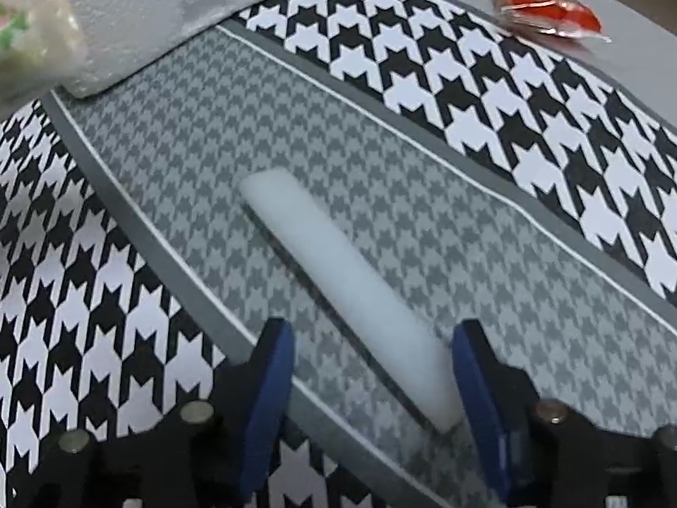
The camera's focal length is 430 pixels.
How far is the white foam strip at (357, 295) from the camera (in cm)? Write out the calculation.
Actual size ≈ 1.7 cm
Edge pixels: (337, 312), (381, 276)
Apparent size = sqrt((381 - 337)^2 + (312 - 276)^2) = 57 px
Distance from the camera = focal length * actual size / apparent size = 430 * 1.7 / 57 = 12.8 cm
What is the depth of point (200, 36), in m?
0.214
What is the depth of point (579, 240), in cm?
15.1
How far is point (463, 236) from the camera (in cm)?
14.9
